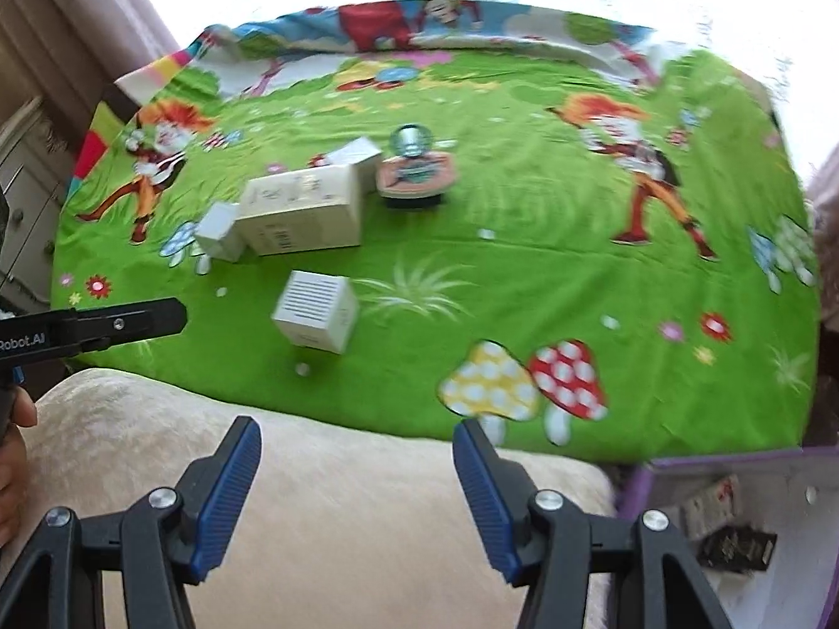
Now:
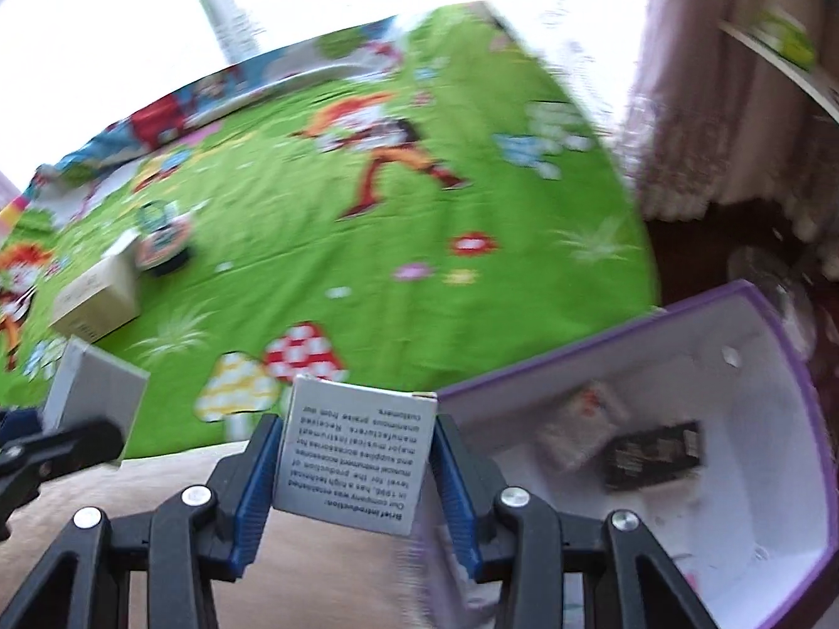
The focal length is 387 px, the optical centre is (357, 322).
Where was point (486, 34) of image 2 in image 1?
[761, 122]
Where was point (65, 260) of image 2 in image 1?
[234, 136]
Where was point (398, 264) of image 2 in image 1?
[662, 317]
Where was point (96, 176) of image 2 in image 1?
[280, 55]
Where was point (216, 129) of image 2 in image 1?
[445, 59]
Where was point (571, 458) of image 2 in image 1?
[699, 531]
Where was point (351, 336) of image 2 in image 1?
[617, 375]
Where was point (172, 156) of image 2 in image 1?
[390, 68]
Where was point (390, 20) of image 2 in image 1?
[643, 31]
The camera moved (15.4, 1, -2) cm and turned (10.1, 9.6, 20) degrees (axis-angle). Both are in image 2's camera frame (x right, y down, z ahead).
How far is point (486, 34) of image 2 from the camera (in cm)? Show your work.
In image 1: (761, 122)
Lens distortion: too large to triangulate
Estimated depth ≈ 30.1 cm
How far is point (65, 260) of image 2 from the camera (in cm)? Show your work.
In image 1: (234, 136)
Lens distortion: too large to triangulate
Estimated depth ≈ 47.3 cm
